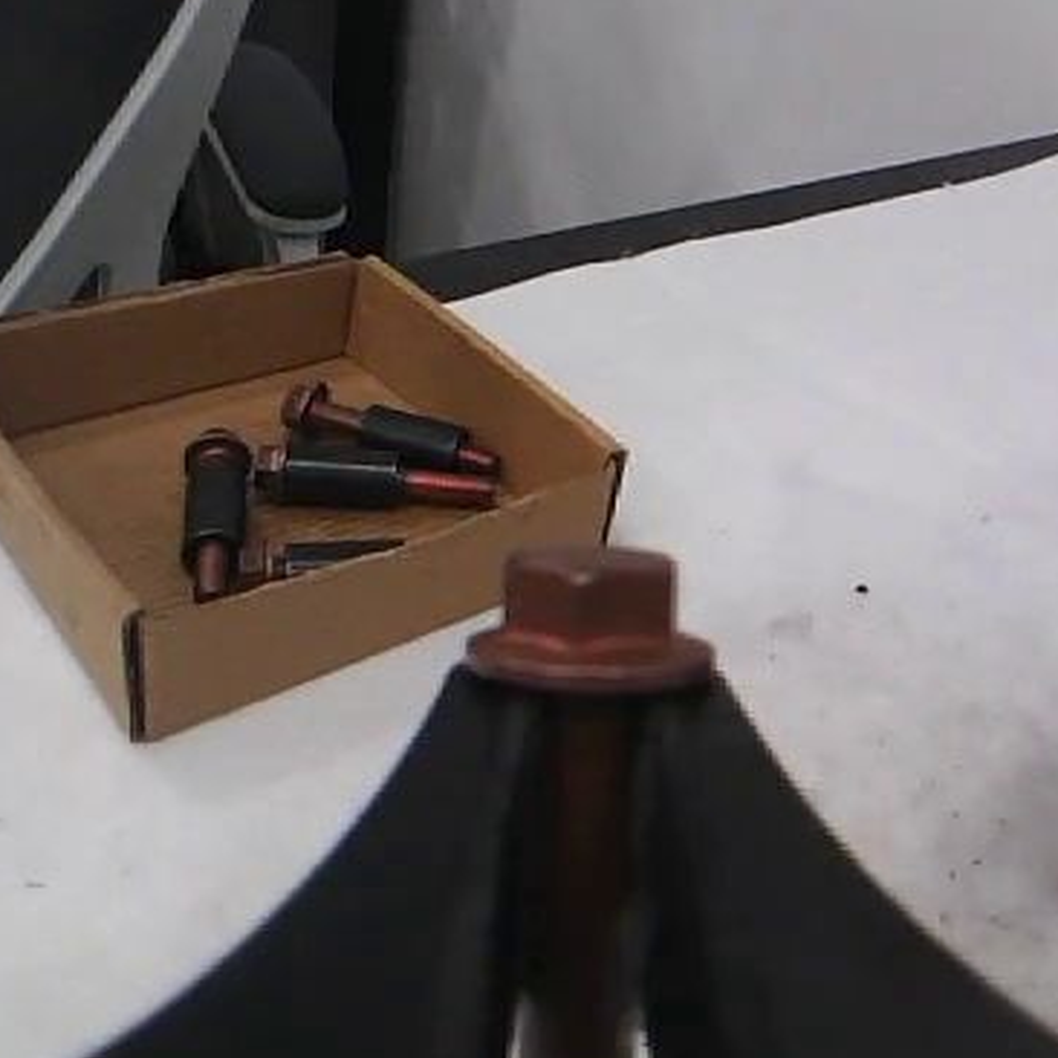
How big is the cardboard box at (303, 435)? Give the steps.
Actual span: about 16.1 cm
Edges: (10, 554), (504, 355)
Apparent span = sqrt((504 - 10)^2 + (554 - 355)^2) = 533 px
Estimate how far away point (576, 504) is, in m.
0.418
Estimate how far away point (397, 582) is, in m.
0.385
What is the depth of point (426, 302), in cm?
49.8
